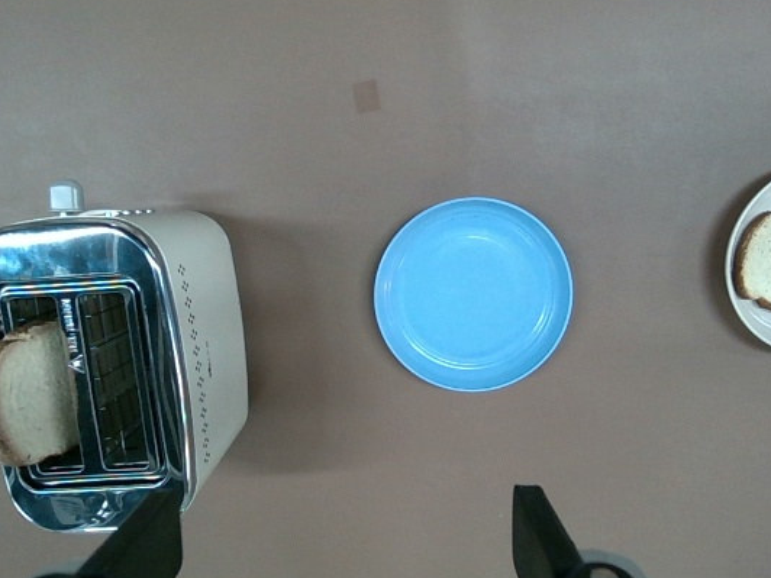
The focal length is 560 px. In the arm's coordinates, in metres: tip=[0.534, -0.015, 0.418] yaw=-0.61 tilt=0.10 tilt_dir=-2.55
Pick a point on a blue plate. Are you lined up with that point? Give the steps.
Blue plate: pixel (473, 283)
Spot straight below the gripper: (390, 274)
Gap right in the image ~ 0.084 m
Gap up in the image ~ -0.012 m
Image right, in the arm's axes = (cos(yaw), sin(yaw)) = (cos(-0.61), sin(-0.61)) = (0.820, -0.573)
Image up, in the arm's axes = (-sin(yaw), cos(yaw)) = (0.573, 0.820)
Move = gap right * image right + gap up * image up = 0.084 * (0.820, -0.573) + (-0.012) * (0.573, 0.820) = (0.062, -0.058) m
Target = tip + move = (0.534, -0.015) + (0.062, -0.058) = (0.596, -0.073) m
Length of the move = sqrt(0.062**2 + (-0.058)**2) = 0.085 m
Lined up (within 0.02 m)? 0.085 >= 0.02, so no
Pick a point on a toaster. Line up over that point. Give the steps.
Toaster: pixel (138, 283)
Spot straight below the gripper: (390, 274)
Gap right in the image ~ -0.178 m
Gap up in the image ~ 0.023 m
Image right, in the arm's axes = (cos(yaw), sin(yaw)) = (cos(-0.61), sin(-0.61)) = (0.820, -0.573)
Image up, in the arm's axes = (-sin(yaw), cos(yaw)) = (0.573, 0.820)
Move = gap right * image right + gap up * image up = -0.178 * (0.820, -0.573) + 0.023 * (0.573, 0.820) = (-0.133, 0.121) m
Target = tip + move = (0.534, -0.015) + (-0.133, 0.121) = (0.401, 0.106) m
Length of the move = sqrt((-0.133)**2 + 0.121**2) = 0.180 m
Lined up to begin with (within 0.02 m)? 0.180 >= 0.02, so no
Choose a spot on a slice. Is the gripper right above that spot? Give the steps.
Slice: pixel (22, 387)
Spot straight below the gripper: (390, 274)
Gap right in the image ~ -0.258 m
Gap up in the image ~ -0.048 m
Image right, in the arm's axes = (cos(yaw), sin(yaw)) = (cos(-0.61), sin(-0.61)) = (0.820, -0.573)
Image up, in the arm's axes = (-sin(yaw), cos(yaw)) = (0.573, 0.820)
Move = gap right * image right + gap up * image up = -0.258 * (0.820, -0.573) + (-0.048) * (0.573, 0.820) = (-0.239, 0.108) m
Target = tip + move = (0.534, -0.015) + (-0.239, 0.108) = (0.295, 0.093) m
Length of the move = sqrt((-0.239)**2 + 0.108**2) = 0.262 m
Lined up (within 0.02 m)? 0.262 >= 0.02, so no
